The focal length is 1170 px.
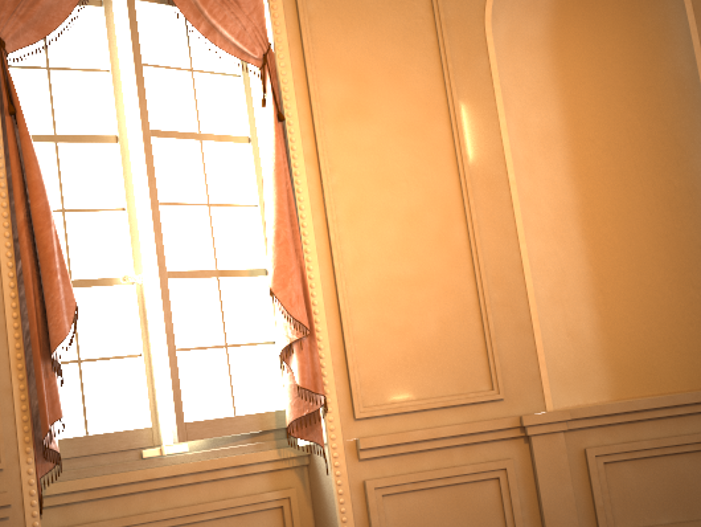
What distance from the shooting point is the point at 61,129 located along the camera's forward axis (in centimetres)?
491

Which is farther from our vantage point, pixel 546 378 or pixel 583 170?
pixel 583 170

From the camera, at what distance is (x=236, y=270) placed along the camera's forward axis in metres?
5.20

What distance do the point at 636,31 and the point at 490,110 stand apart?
970mm

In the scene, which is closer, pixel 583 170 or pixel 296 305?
pixel 296 305

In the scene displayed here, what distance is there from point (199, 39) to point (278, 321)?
1293 mm

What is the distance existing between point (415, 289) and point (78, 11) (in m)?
1.90

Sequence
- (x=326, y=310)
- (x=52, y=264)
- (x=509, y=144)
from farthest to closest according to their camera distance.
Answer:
(x=509, y=144) → (x=326, y=310) → (x=52, y=264)

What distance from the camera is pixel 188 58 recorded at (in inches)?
207

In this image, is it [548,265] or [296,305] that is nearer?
[296,305]

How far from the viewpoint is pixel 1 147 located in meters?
4.46

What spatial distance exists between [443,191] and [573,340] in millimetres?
1023

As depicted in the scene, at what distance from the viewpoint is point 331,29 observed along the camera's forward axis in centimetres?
538

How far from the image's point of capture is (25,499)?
4.27 metres

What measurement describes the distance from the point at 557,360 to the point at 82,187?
7.79 ft

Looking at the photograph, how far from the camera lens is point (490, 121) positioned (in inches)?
216

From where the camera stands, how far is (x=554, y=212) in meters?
5.84

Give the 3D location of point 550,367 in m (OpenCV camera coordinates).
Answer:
(0.94, 0.49, 5.58)

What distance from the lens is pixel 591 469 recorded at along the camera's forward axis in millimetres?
5271

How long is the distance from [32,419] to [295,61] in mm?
2006

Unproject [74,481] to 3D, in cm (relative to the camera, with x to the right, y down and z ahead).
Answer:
(-110, 86, 463)

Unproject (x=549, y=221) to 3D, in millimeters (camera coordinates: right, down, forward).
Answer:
(973, -206, 5810)

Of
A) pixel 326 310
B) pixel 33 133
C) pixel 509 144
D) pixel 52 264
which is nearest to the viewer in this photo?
pixel 52 264
